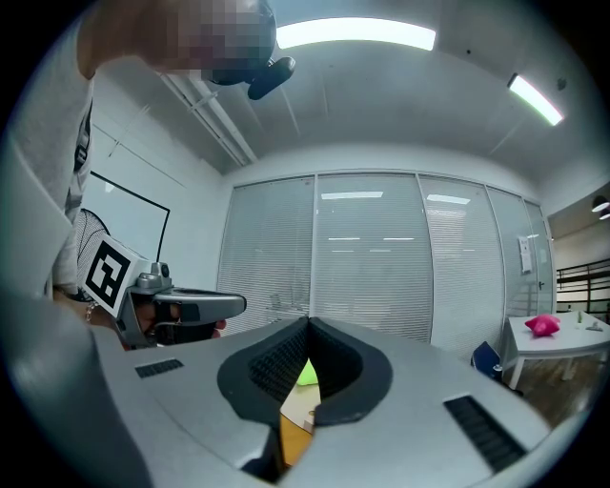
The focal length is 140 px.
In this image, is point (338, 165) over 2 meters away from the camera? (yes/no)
no
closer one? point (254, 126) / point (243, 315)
point (243, 315)
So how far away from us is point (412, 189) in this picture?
1.29 meters
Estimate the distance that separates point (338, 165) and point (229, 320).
2.19 meters
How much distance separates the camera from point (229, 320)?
1.42 meters
